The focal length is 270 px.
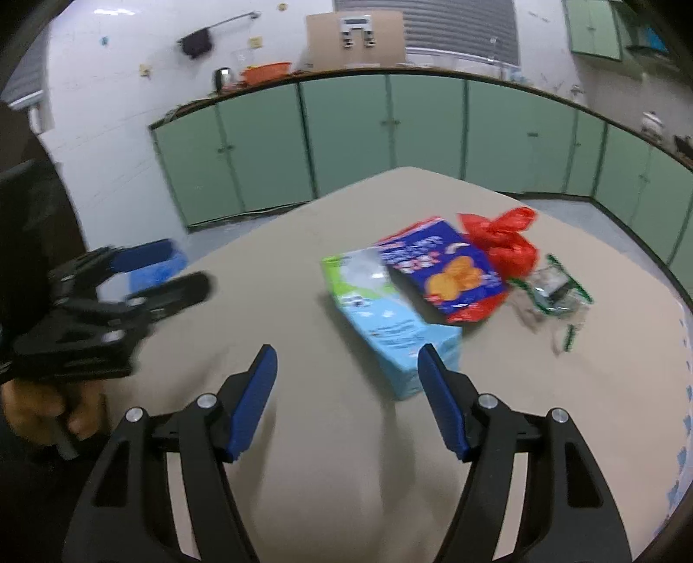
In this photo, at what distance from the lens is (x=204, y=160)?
1196mm

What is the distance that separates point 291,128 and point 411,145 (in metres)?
0.63

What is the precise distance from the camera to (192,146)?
1124 millimetres

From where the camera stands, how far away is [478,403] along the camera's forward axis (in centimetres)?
7.2

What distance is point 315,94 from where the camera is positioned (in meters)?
1.04

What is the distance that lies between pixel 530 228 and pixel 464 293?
0.20 metres

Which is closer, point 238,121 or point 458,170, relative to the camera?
point 238,121

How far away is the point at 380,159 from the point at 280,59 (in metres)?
0.99

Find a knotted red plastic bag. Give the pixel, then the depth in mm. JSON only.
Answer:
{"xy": [503, 238], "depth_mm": 203}

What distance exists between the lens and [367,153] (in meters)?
1.28

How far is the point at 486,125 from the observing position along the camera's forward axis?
1.14 metres

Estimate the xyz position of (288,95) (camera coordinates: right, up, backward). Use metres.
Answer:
(-0.293, 0.911, -1.029)

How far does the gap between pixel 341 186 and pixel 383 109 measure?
0.49 m

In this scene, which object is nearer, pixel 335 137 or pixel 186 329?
pixel 186 329

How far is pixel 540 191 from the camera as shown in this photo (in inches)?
55.06

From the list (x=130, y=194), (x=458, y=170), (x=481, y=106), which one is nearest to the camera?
(x=130, y=194)

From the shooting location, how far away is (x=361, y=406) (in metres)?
0.15

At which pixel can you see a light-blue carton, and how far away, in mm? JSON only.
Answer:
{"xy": [399, 329], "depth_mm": 164}

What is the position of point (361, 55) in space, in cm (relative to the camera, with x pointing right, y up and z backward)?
(6.5, 124.7, -104.9)

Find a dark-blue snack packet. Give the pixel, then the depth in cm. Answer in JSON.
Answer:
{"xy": [446, 268], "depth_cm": 20.6}
